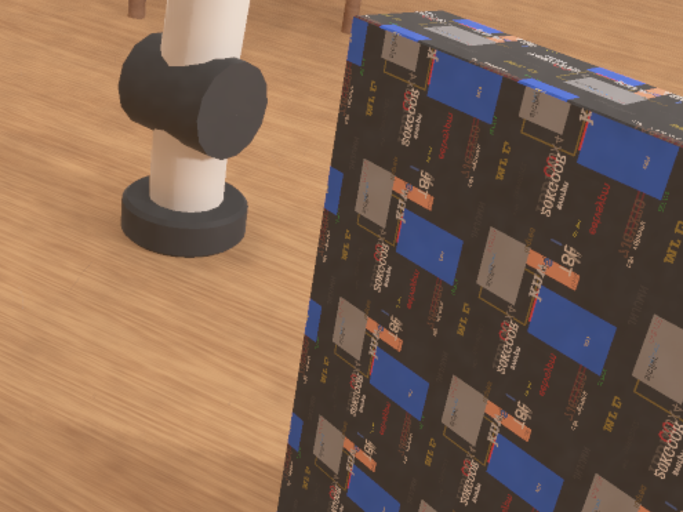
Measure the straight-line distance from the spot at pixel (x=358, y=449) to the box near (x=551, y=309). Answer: 150 mm.
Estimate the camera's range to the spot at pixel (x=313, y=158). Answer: 996 mm.
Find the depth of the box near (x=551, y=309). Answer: 323 mm.
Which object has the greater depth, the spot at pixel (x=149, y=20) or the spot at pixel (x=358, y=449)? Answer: The spot at pixel (x=149, y=20).
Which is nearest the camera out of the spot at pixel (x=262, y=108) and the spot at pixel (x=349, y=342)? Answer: The spot at pixel (x=349, y=342).
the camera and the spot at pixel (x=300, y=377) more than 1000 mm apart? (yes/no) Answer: No.
